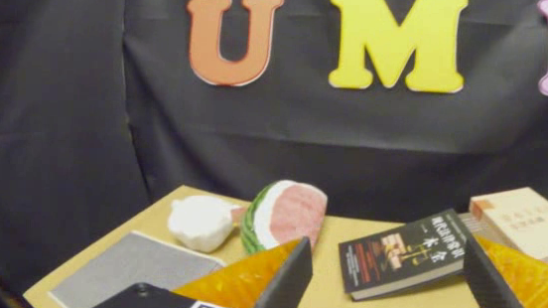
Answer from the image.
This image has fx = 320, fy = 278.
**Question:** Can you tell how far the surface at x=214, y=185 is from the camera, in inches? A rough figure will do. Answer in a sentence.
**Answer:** The z-distance from the camera to the surface at x=214, y=185 is 43 in.

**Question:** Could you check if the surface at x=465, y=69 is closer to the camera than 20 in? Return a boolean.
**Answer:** False

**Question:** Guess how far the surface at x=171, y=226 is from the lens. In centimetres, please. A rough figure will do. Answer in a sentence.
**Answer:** From where the picture was taken, the surface at x=171, y=226 is about 69 cm away.

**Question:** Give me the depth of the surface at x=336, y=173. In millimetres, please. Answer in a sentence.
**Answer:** Relative to the camera, the surface at x=336, y=173 sits at a depth of 889 mm.

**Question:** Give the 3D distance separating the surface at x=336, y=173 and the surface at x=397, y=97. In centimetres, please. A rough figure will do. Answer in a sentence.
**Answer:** The straight-line distance between the surface at x=336, y=173 and the surface at x=397, y=97 is 30 cm.

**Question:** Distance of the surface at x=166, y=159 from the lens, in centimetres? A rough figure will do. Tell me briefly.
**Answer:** The depth of the surface at x=166, y=159 is 115 cm.

